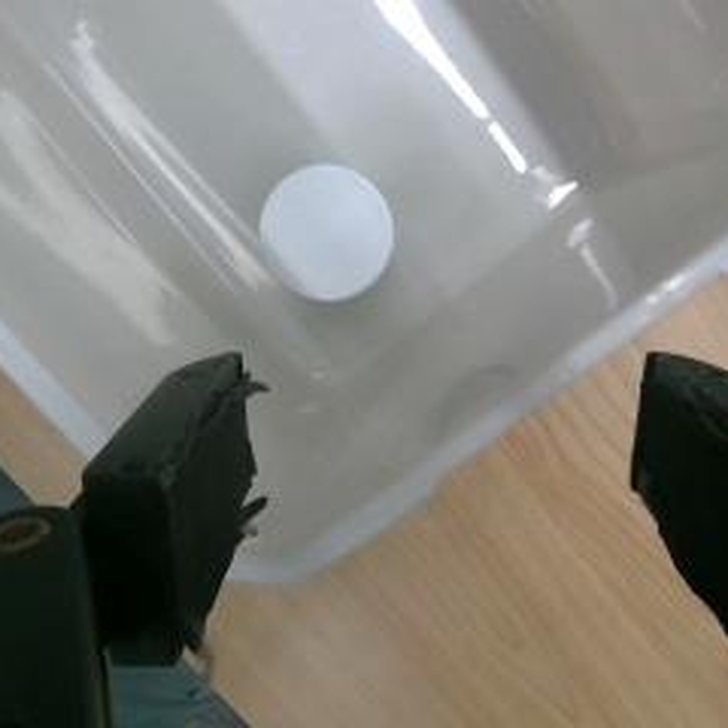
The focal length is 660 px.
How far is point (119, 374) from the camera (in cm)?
16.9
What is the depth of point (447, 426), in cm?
14.5
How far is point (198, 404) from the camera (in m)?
0.09
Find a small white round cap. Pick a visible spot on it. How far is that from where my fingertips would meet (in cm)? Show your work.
Where the fingertips would meet: pixel (442, 402), depth: about 11.2 cm
Small white round cap: pixel (329, 232), depth: about 19.7 cm
Forward = object depth - fingertip depth = 19.7 - 11.2 = 8.5 cm
Right of the fingertips: about -2.7 cm
Down from the fingertips: about -4.6 cm
Total distance = sqrt(forward^2 + right^2 + down^2) = sqrt(8.5^2 + (-2.7)^2 + (-4.6)^2) = 10.0 cm
